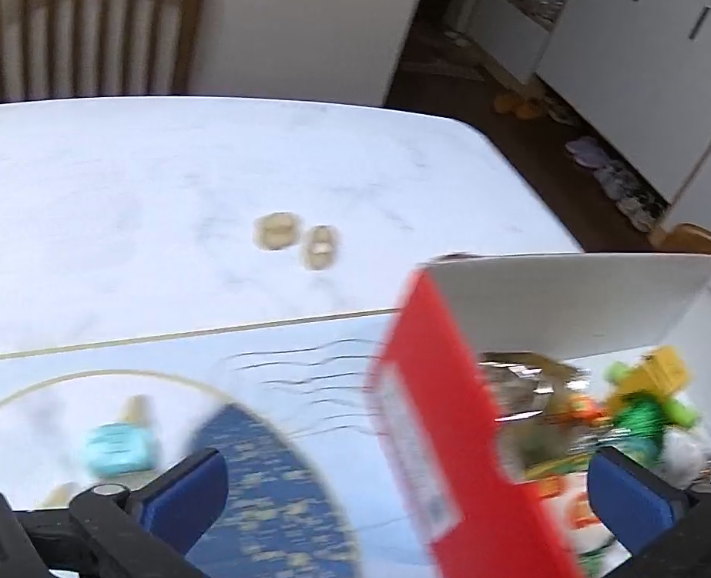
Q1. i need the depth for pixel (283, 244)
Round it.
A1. 43 cm

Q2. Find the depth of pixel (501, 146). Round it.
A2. 229 cm

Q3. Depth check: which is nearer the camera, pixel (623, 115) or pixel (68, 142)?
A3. pixel (68, 142)

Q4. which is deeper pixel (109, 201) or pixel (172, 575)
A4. pixel (109, 201)

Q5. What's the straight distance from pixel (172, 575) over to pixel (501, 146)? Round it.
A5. 240 cm

